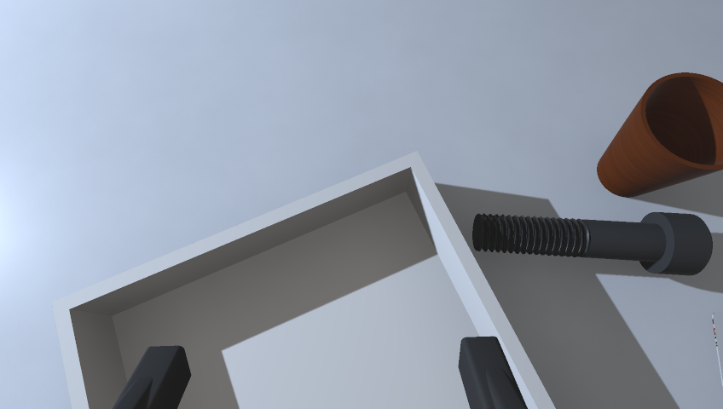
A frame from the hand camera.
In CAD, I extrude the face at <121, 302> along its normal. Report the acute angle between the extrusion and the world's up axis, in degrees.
about 90 deg
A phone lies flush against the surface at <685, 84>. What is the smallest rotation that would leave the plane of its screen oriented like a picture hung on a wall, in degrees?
about 8 deg
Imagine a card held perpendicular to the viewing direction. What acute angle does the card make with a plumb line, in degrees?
about 71 deg
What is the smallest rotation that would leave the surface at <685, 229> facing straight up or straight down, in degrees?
about 11 deg
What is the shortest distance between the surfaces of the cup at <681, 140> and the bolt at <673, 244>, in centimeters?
about 1.2 cm
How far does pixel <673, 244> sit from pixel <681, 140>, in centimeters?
about 5.9 cm
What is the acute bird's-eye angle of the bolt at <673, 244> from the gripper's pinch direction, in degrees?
about 6 deg
